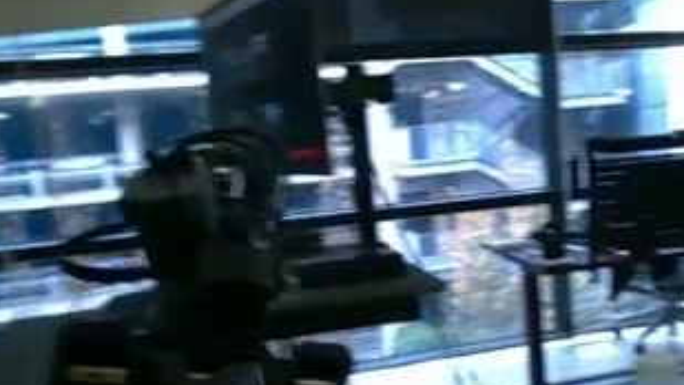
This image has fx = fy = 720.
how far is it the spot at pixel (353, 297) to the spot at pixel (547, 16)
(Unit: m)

about 2.474 m

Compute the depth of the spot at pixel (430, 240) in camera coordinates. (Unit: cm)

about 318.7 cm

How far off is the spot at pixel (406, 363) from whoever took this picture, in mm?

about 3127 mm

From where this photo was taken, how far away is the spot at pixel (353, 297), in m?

about 1.122 m

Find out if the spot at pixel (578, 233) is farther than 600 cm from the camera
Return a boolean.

false

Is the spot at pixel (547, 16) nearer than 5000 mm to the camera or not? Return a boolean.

true

